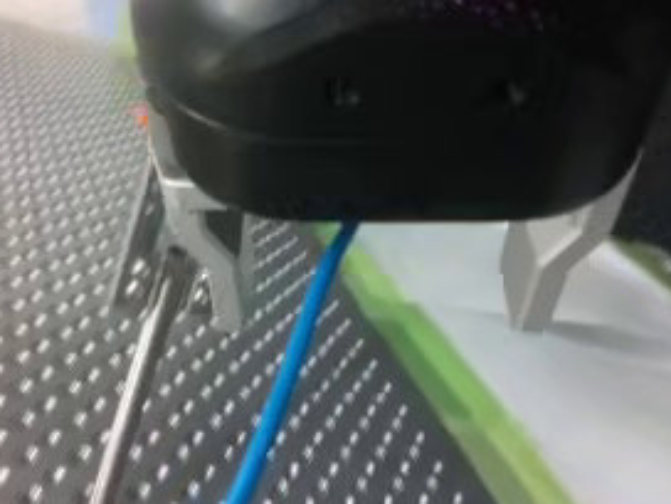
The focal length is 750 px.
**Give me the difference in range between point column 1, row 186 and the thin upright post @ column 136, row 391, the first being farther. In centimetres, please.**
roughly 22.9 cm

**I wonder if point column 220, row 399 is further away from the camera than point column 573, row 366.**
no

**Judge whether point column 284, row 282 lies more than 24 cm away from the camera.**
yes

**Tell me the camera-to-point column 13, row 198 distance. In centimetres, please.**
roughly 44.8 cm

